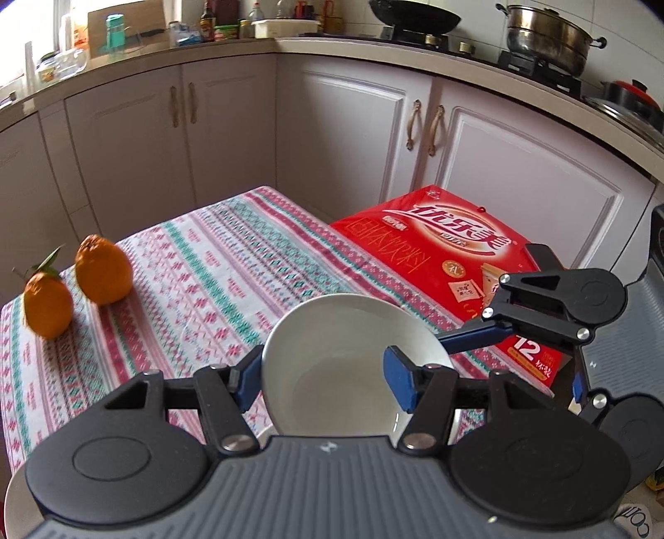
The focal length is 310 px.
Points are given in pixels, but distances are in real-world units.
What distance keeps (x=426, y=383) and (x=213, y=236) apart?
0.42 m

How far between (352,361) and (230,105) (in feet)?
3.50

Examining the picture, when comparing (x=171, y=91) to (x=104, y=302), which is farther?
(x=171, y=91)

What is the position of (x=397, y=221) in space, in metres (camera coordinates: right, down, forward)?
(0.123, -0.103, 0.540)

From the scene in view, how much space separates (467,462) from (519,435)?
0.02 metres

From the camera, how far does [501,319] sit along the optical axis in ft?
0.54

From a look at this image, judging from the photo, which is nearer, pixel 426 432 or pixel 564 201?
pixel 426 432

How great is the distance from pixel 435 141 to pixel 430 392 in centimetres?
78.6

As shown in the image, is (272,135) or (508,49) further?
(272,135)

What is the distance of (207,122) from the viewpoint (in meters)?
0.91

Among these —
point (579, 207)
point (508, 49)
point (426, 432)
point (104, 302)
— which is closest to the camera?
point (426, 432)

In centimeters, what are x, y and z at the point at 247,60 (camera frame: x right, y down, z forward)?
(-28.3, -76.1, 85.7)

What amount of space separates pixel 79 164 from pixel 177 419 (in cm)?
86.6

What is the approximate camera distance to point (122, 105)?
65.6 centimetres

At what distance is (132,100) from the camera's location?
67.1 centimetres

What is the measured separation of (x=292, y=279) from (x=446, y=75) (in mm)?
579

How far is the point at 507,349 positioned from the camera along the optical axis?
358 mm

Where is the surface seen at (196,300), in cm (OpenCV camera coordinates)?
(-16.4, 2.7, 36.0)

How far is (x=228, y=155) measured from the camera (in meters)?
1.05

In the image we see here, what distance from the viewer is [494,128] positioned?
0.59m

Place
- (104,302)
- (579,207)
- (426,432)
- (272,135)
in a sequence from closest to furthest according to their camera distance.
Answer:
(426,432)
(104,302)
(579,207)
(272,135)

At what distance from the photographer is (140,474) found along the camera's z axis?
0.137ft

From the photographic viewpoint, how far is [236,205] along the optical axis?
20.59 inches
